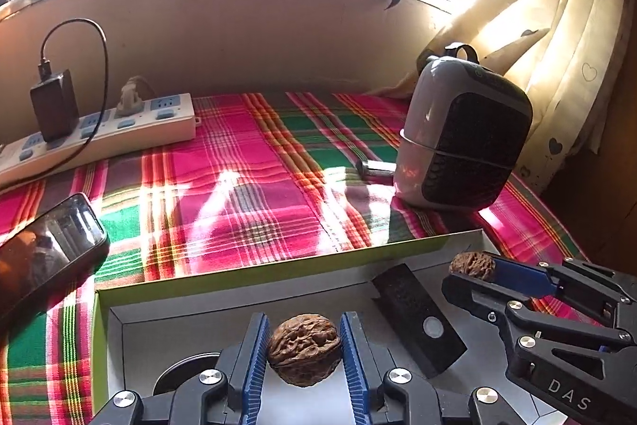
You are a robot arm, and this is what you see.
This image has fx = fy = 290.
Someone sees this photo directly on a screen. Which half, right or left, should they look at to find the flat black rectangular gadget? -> Right
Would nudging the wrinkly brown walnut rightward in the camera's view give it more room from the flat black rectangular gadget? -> No
